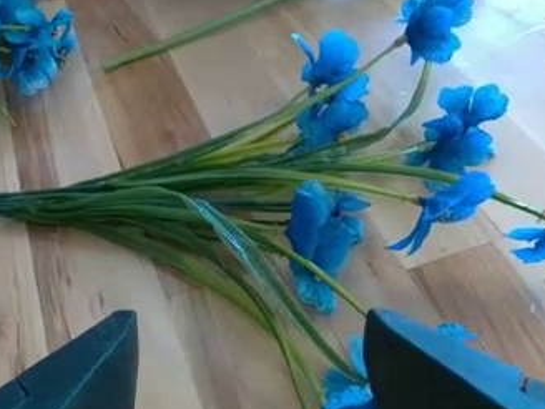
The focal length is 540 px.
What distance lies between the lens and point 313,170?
0.22m

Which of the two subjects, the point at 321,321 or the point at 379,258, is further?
the point at 379,258

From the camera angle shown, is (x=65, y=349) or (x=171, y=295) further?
(x=171, y=295)

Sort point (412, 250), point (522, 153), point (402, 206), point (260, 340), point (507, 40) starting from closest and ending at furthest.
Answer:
point (260, 340) → point (412, 250) → point (402, 206) → point (522, 153) → point (507, 40)

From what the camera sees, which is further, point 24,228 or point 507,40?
point 507,40

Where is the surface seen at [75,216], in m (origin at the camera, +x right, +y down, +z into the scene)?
(-0.079, 0.005, 0.208)

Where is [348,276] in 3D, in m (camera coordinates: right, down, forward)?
(0.027, 0.027, 0.204)

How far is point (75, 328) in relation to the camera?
0.18 meters

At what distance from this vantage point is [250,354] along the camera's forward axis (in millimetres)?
180

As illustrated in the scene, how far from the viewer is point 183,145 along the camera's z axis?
24.7cm

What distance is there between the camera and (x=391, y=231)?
22.0 cm

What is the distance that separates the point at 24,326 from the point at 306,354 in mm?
100

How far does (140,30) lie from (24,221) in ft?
0.48

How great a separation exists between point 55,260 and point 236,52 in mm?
155

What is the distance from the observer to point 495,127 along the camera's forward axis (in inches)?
10.48

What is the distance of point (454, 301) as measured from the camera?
20.0cm

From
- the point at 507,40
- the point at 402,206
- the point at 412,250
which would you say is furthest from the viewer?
the point at 507,40

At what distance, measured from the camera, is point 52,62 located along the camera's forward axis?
0.855 ft

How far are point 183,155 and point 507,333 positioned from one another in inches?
5.50

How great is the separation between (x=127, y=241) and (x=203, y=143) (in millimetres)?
55

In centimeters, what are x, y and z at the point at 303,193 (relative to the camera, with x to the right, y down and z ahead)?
(1.0, -0.3, 19.1)

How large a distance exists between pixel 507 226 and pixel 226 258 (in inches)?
4.43

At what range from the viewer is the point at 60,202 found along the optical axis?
0.688 feet
